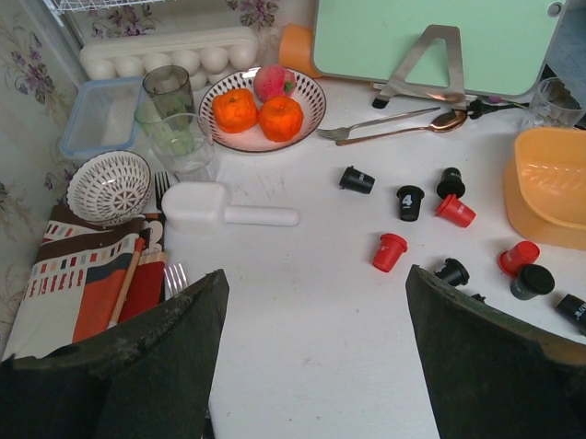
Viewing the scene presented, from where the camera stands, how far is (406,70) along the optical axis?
0.560m

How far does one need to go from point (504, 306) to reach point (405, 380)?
0.150 m

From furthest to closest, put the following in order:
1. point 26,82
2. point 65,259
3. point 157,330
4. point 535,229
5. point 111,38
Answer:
point 111,38 > point 26,82 > point 65,259 > point 535,229 > point 157,330

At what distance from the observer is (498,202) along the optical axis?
49.9 cm

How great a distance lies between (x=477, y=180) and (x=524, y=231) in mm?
103

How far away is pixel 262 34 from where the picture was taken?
2.128 ft

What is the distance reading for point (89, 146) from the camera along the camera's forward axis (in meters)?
0.554

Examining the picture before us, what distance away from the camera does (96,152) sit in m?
0.513

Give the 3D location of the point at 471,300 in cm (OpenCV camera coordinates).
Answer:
(5.0, 2.3, 10.1)

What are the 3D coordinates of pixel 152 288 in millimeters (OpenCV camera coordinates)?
(-170, 83, 434)

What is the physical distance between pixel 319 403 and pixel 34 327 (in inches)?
13.60

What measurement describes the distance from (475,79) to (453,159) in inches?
5.05

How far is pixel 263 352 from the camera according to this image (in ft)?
1.342

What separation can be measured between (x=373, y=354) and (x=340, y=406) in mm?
66

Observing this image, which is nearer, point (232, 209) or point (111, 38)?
point (232, 209)

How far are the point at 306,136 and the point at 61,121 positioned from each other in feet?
1.332

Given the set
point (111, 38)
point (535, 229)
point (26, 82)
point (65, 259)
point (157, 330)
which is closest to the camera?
point (157, 330)

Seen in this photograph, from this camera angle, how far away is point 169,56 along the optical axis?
595mm

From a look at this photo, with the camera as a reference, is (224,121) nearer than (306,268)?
No

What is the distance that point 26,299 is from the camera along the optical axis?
0.448 meters

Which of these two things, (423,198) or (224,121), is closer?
(423,198)

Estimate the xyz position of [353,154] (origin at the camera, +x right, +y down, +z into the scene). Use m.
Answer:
(0.094, -0.102, 0.564)

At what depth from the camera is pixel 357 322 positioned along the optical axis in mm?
421
